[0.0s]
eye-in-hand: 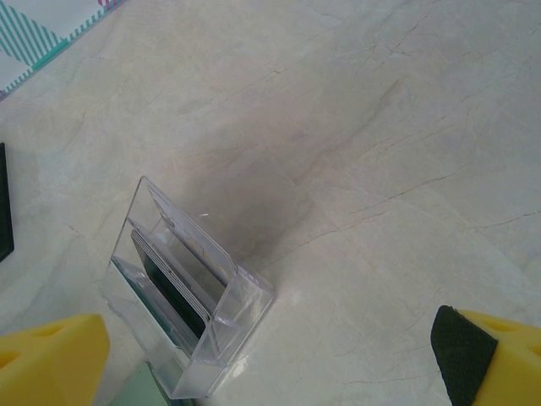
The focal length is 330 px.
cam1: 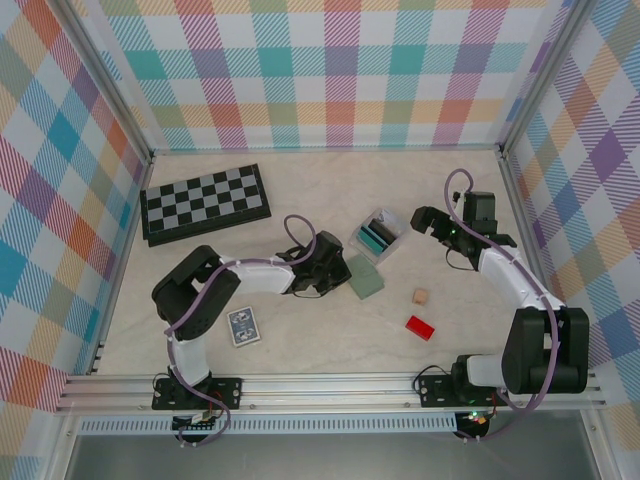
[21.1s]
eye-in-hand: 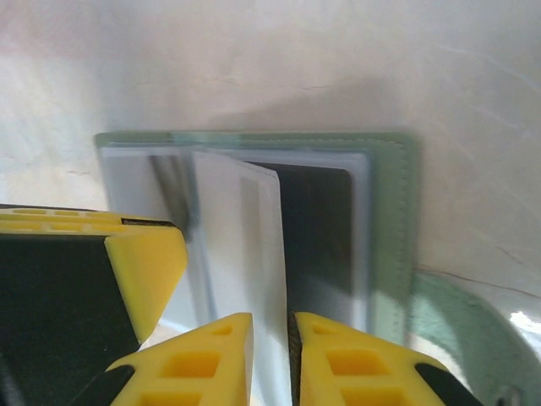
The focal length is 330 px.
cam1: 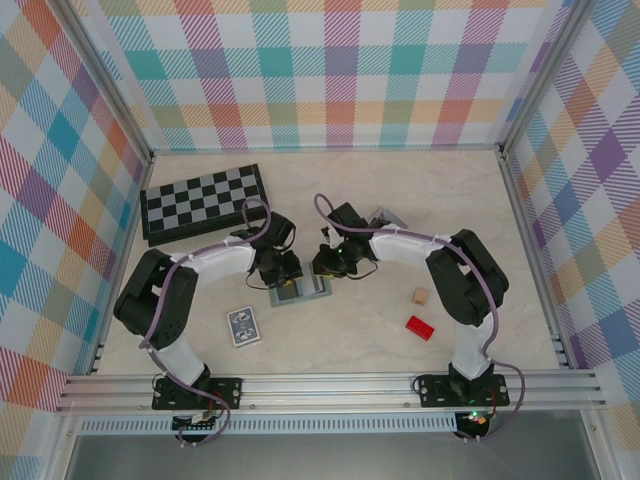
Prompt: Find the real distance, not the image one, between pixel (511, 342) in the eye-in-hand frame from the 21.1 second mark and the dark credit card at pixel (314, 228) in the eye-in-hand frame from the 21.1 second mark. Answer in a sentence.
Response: It comes to 0.061m.

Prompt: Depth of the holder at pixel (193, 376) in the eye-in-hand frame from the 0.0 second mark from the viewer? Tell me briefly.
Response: 0.202m, roughly.

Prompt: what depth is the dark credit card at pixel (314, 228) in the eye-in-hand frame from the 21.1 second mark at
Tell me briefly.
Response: Approximately 0.109m.

